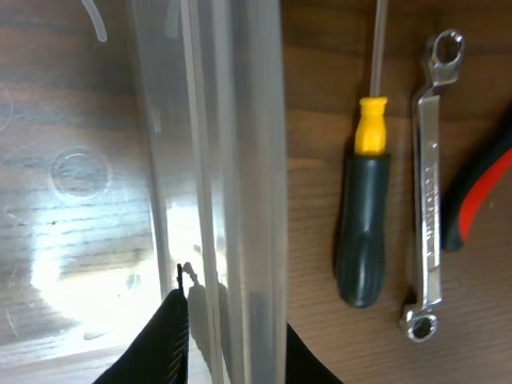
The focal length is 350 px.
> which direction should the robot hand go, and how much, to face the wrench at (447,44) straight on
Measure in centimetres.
Right by 9.9 cm, then up by 6.7 cm.
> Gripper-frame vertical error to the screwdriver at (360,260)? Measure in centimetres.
Down by 2.3 cm.
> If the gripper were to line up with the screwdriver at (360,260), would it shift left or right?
Right.
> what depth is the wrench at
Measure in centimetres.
14.7 cm.
